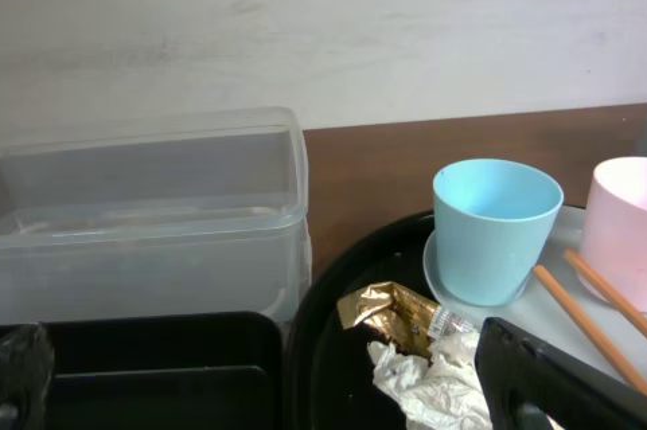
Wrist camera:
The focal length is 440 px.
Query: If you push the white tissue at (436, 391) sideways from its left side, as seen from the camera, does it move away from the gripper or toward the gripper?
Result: away from the gripper
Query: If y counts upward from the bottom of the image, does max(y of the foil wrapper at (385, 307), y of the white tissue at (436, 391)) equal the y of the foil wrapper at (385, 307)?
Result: yes
